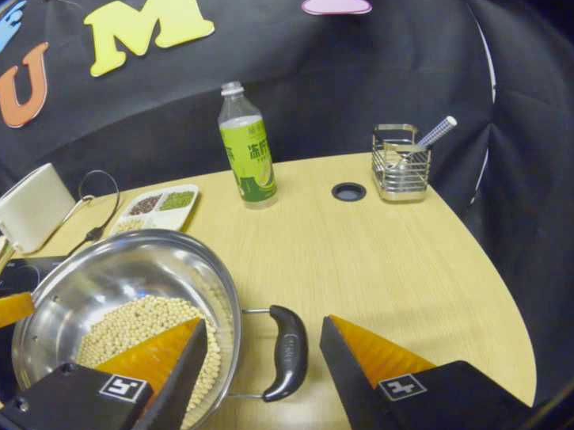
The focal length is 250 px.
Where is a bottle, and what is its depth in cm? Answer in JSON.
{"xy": [243, 130], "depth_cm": 31.6}
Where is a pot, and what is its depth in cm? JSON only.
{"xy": [148, 263], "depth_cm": 26.1}
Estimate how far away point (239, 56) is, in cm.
46.8
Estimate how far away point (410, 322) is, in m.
0.189
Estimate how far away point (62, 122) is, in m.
0.536
